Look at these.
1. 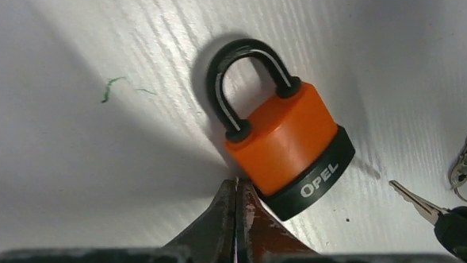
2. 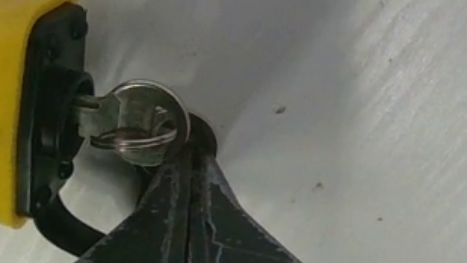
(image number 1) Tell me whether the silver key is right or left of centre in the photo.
right

